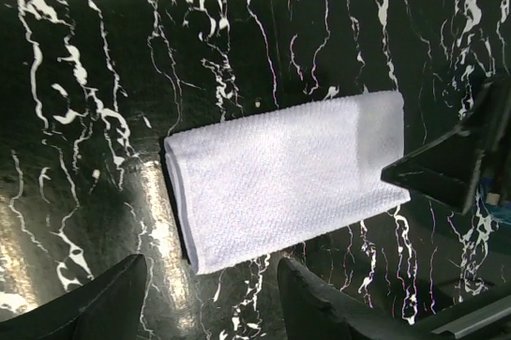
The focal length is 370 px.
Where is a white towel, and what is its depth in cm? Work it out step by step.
Pixel: (267, 182)
Edges: (279, 110), (309, 238)
Size in pixels = √((309 − 279)² + (238 − 110)²) = 131 px
Physical size ≈ 12.3 cm
Distance from the camera = focal length × physical size ÷ size in pixels = 370 × 12.3 ÷ 131 = 34.7 cm
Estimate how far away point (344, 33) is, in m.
0.352
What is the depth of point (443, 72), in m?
0.403
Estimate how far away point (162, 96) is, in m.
0.303
